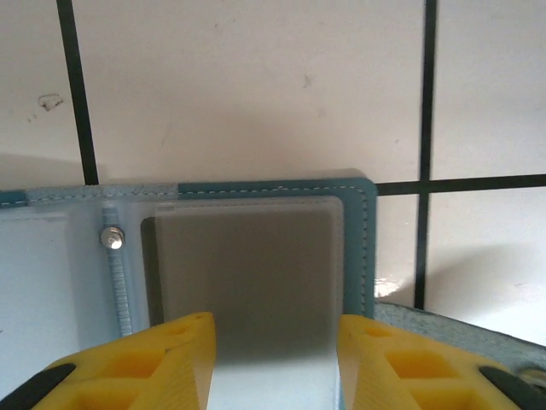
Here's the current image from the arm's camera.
The distance from the camera to the surface at 46,358 is eleven centimetres.
The z-distance from the camera to the grey credit card at 247,266 is ten centimetres.
The range from the camera to the surface at 520,96 is ten centimetres.
The estimated depth of the surface at 83,117 from the camera is nine centimetres.
From the viewpoint of this photo, the surface at 206,74 is nine centimetres away.
The distance from the camera to the surface at 408,83 comes out to ten centimetres.
Along the camera's viewing axis, the surface at 246,96 is ten centimetres out.
The surface at 233,27 appears at a camera distance of nine centimetres.
